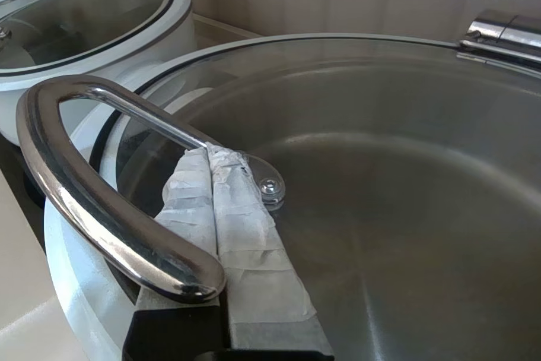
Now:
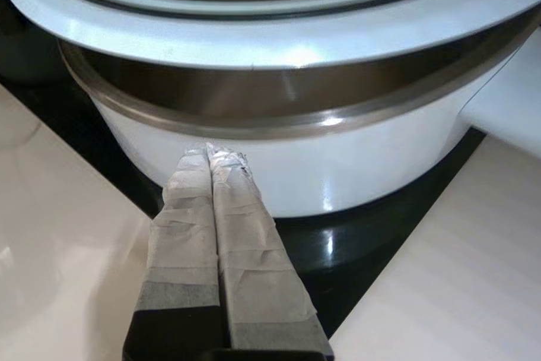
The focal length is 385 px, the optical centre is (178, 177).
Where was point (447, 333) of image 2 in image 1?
out of view
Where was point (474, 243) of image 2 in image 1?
out of view
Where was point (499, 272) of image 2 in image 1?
out of view
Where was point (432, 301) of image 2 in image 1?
out of view
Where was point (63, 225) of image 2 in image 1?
out of view
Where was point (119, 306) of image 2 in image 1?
out of view
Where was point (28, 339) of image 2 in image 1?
out of view
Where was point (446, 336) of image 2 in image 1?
out of view
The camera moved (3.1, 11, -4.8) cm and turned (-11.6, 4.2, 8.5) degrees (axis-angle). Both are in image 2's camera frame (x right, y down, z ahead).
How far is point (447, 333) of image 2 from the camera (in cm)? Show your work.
Match in image 1: out of view, so can't triangulate
Estimated depth ~ 22.3 cm
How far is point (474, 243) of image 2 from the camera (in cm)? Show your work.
Match in image 1: out of view, so can't triangulate
Estimated depth ~ 25.2 cm
